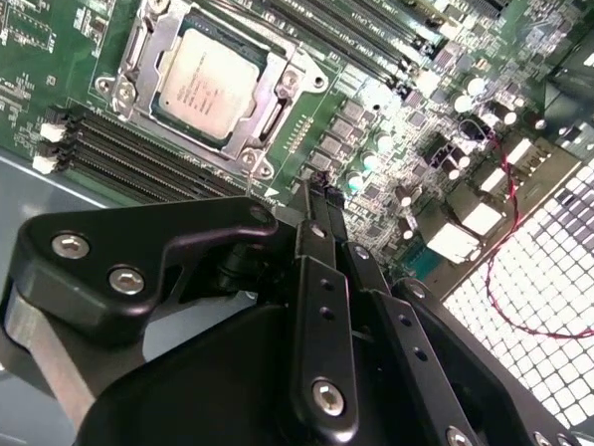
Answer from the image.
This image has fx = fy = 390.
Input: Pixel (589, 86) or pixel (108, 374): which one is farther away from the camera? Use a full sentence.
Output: Of pixel (589, 86) and pixel (108, 374), the one with the larger depth is pixel (589, 86).
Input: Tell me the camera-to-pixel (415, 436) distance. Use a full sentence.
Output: The distance between the lens and pixel (415, 436) is 6.7 centimetres.
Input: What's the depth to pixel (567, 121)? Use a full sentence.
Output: Pixel (567, 121) has a depth from the camera of 19.6 centimetres.
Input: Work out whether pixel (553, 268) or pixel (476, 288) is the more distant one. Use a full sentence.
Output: Between pixel (553, 268) and pixel (476, 288), the one lying at greater depth is pixel (476, 288).
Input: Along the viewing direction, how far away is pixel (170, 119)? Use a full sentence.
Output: In camera coordinates, pixel (170, 119) has a depth of 20.4 centimetres.
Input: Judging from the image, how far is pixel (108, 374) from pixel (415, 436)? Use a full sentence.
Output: The distance separating pixel (108, 374) and pixel (415, 436) is roughly 5.3 centimetres.
